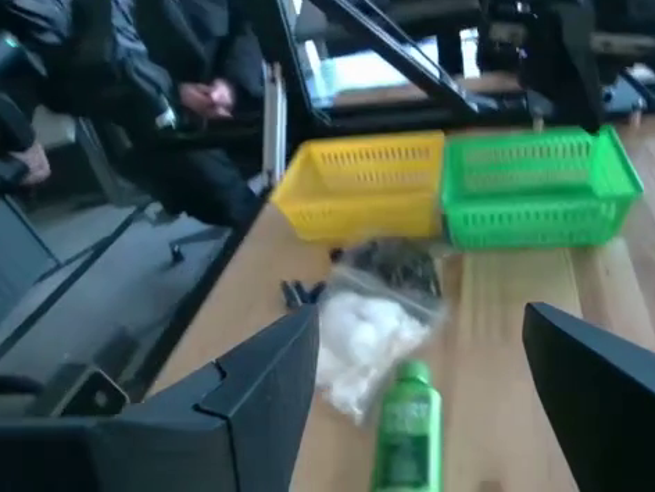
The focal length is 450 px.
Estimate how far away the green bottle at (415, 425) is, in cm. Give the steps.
Real size ≈ 3.6 cm
Opposite edges: (378, 425), (441, 425)
Size in the image = 441 - 378 = 63 px
Distance from the camera = focal length × real size / size in the image = 450 × 3.6 / 63 = 25.7 cm
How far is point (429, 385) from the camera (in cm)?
27.8
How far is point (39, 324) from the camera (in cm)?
168.1
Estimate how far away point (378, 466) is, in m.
0.240
